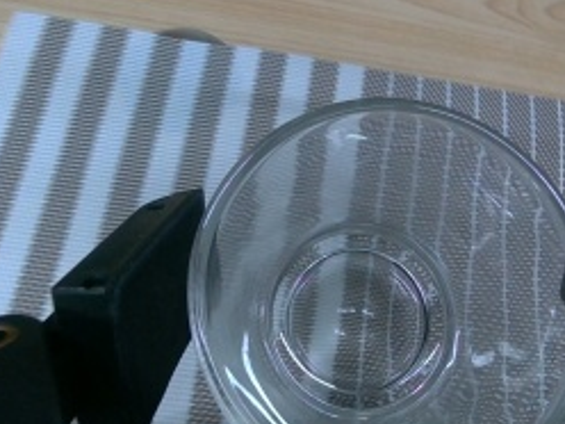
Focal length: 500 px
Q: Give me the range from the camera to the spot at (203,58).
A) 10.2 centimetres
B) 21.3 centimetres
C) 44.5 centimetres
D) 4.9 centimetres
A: B)
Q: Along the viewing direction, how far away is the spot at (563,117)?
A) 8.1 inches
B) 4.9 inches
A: A)
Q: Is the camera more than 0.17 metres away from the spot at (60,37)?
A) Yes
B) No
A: A)
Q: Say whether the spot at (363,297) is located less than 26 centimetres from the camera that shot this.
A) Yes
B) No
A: A)
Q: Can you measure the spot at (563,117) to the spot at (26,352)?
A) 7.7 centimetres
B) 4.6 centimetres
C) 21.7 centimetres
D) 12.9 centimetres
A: C)
